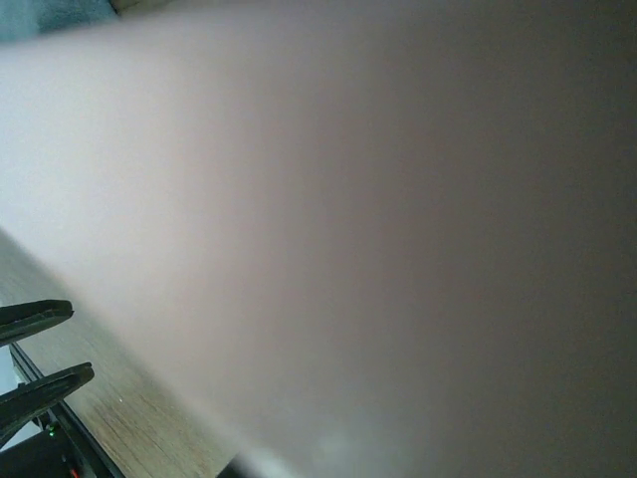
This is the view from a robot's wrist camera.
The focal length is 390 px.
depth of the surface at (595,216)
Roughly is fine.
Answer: 0.07 metres.
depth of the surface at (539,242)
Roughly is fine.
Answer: 0.08 metres.
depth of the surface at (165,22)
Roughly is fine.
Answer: 0.15 metres.
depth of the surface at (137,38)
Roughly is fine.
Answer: 0.16 metres.
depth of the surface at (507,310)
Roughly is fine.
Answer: 0.08 metres.
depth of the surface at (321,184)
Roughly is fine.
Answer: 0.11 metres.
